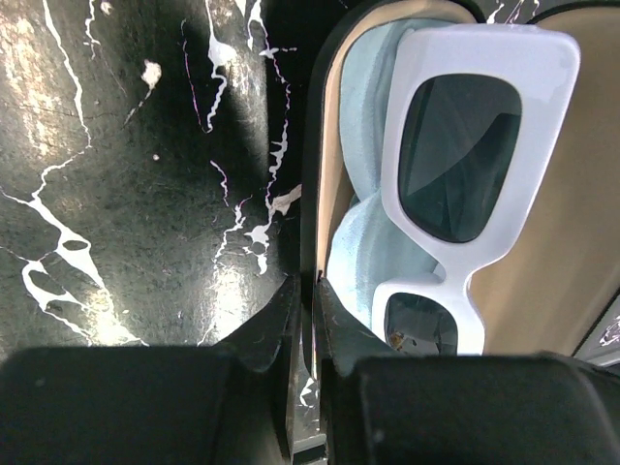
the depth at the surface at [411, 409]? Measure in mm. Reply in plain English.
39 millimetres from the camera.
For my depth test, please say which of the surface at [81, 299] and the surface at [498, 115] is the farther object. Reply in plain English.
I'd go with the surface at [81, 299].
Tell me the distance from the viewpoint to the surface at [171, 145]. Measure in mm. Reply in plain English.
It's about 123 millimetres away.
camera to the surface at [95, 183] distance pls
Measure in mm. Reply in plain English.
I'd estimate 121 millimetres.
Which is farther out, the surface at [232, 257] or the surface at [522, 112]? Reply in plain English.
The surface at [232, 257] is the more distant one.
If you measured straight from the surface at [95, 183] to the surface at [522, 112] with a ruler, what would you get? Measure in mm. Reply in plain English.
They're about 127 millimetres apart.
